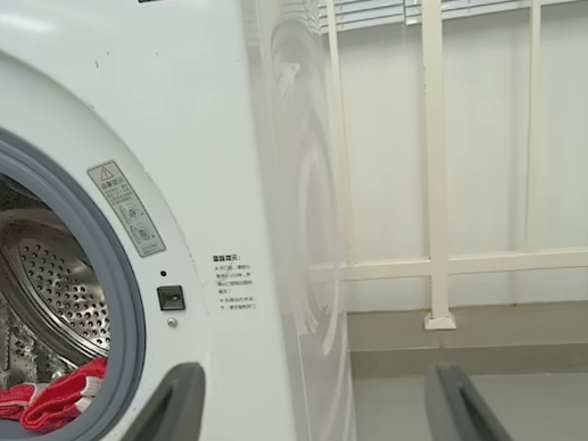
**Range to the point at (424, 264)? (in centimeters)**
119.5 centimeters

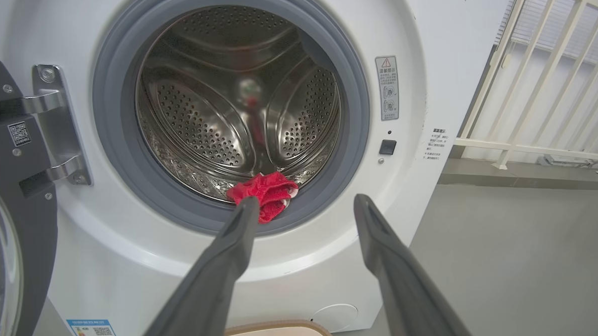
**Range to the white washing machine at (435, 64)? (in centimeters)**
28.3 centimeters

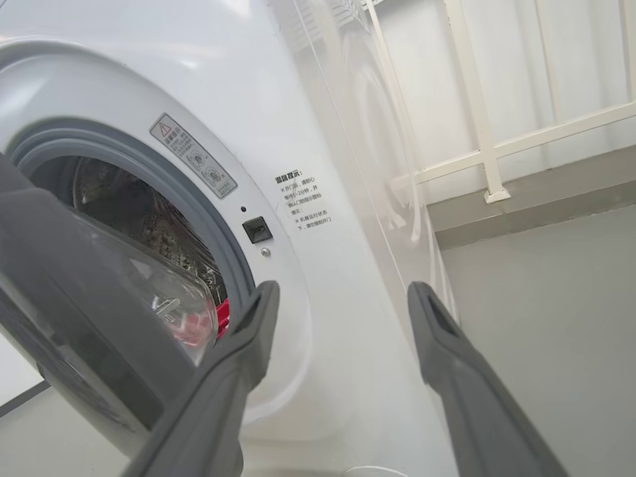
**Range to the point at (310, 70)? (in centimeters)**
22.6 centimeters

